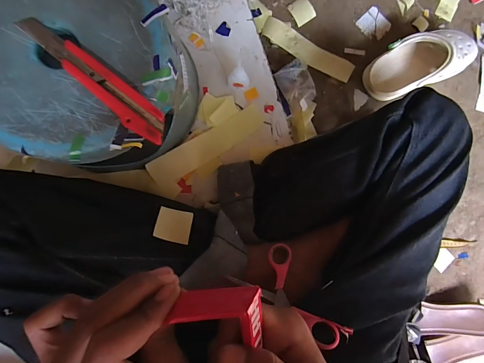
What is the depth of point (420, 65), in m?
0.535
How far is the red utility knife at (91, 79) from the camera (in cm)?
30.3
